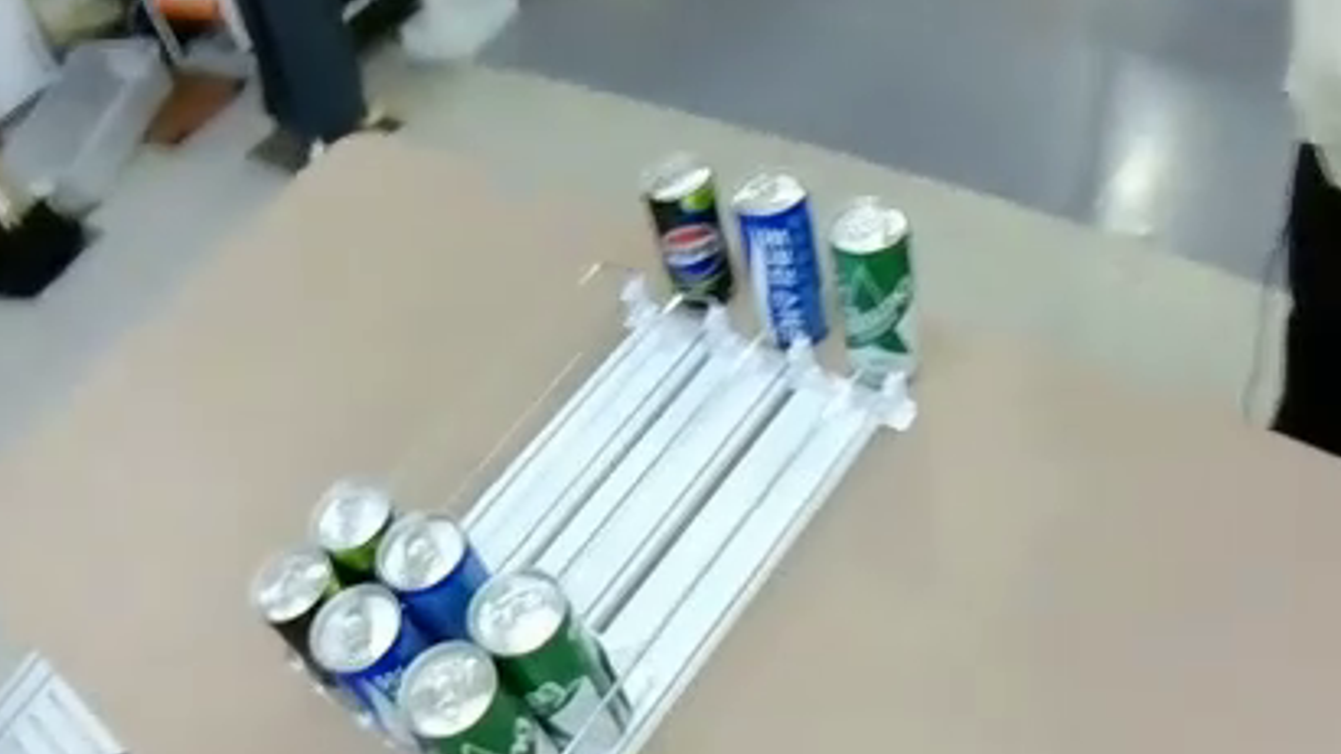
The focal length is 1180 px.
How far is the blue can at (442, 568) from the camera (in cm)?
62.5
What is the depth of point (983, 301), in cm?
208.2
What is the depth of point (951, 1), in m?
2.747
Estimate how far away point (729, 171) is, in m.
2.466
